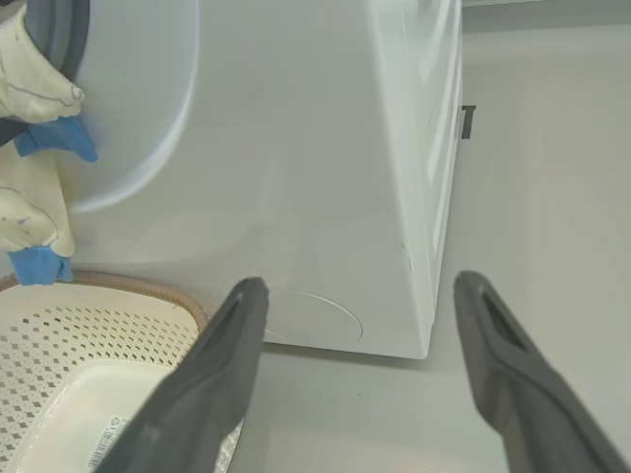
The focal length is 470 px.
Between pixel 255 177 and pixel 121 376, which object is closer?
pixel 255 177

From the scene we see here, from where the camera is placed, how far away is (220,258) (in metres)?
0.393

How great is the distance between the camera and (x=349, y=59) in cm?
22.7

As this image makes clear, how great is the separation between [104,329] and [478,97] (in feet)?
2.109

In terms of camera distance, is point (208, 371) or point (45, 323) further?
point (45, 323)

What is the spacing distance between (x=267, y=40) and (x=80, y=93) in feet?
0.482

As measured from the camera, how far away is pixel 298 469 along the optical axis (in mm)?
440

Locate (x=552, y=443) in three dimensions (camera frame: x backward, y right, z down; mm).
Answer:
(-67, 36, 32)

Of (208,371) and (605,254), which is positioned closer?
(208,371)

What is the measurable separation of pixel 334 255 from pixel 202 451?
0.911ft

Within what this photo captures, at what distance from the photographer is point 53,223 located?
402mm

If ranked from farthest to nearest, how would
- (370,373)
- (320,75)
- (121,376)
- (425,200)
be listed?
(121,376) > (370,373) > (425,200) > (320,75)

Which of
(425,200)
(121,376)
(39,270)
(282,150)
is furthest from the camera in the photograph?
(121,376)

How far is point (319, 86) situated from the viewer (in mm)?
243

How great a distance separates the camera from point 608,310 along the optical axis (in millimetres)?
466

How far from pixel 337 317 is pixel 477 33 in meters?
0.727

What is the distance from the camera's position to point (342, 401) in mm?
474

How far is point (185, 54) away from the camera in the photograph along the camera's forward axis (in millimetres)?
261

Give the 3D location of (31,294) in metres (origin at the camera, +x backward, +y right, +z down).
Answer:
(-0.508, -0.289, 0.060)

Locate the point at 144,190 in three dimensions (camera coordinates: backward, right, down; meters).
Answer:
(-0.346, -0.118, -0.032)

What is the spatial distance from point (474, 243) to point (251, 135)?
380mm

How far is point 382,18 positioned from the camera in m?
0.224

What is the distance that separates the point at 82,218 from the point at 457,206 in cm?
43.6
